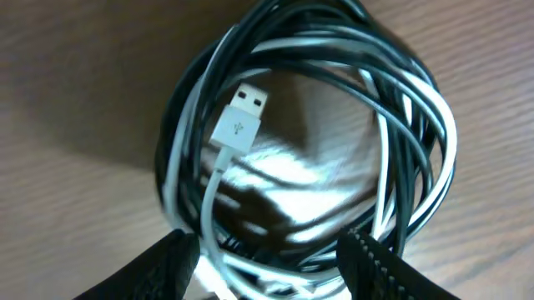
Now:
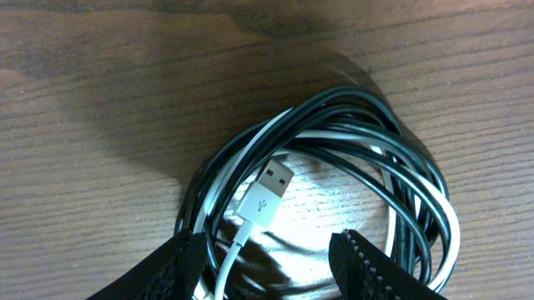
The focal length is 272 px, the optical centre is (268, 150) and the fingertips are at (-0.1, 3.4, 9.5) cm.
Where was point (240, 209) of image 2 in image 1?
[215, 134]
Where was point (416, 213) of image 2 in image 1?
[408, 118]
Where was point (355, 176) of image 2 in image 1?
[332, 83]
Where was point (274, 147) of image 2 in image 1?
[236, 61]
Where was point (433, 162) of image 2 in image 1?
[419, 60]
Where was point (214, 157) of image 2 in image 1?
[175, 88]
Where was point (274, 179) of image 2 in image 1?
[247, 101]
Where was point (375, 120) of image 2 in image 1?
[339, 15]
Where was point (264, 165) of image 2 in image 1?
[234, 89]
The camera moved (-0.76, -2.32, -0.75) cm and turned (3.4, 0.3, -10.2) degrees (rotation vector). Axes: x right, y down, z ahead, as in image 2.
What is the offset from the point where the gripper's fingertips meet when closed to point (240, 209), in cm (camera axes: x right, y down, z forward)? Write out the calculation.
Same point in image 1: (215, 134)
Lens distortion: small
Without the rotation = (215, 134) rotated by (-3.4, -0.3, 10.2) degrees = (216, 141)
Disparity in y = 141 − 209 = -68 px
Pixels from centre = 141 − 150 = -9 px
Depth = (focal length × move down − pixels from centre × move ahead) ÷ disparity = (272 × (-2.32) − (-9) × (-0.75)) ÷ (-68) = (-631.04 − 6.75) ÷ (-68) = -637.79 ÷ (-68) = 9.4 cm
Right of the camera = (x − centre x) × depth ÷ focal length = (240 − 268) × 9.4 ÷ 272 = -1.0 cm
Down from the camera = (y − centre y) × depth ÷ focal length = (209 − 150) × 9.4 ÷ 272 = 2.0 cm
From the fingertips = (right, down, depth) − fingertips = (-1.0, 2.0, 9.4) − (-0.1, 3.4, 9.5) = (-0.9, -1.4, -0.1) cm
Would the fingertips close on that exact spot? maybe
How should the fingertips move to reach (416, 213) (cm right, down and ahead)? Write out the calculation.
Same point in image 1: (408, 118)
Lens distortion: small
Without the rotation = (408, 118) rotated by (-3.4, -0.3, 10.2) degrees = (408, 159)
Disparity in y = 159 − 213 = -54 px
Pixels from centre = 159 − 150 = 9 px
Depth = (focal length × move down − pixels from centre × move ahead) ÷ disparity = (272 × (-2.32) − 9 × (-0.75)) ÷ (-54) = (-631.04 − (-6.75)) ÷ (-54) = -624.29 ÷ (-54) = 11.6 cm
Right of the camera = (x − centre x) × depth ÷ focal length = (416 − 268) × 11.6 ÷ 272 = 6.3 cm
Down from the camera = (y − centre y) × depth ÷ focal length = (213 − 150) × 11.6 ÷ 272 = 2.7 cm
From the fingertips = (right, down, depth) − fingertips = (6.3, 2.7, 11.6) − (-0.1, 3.4, 9.5) = (6.4, -0.7, 2.1) cm
Would the fingertips close on that exact spot? no
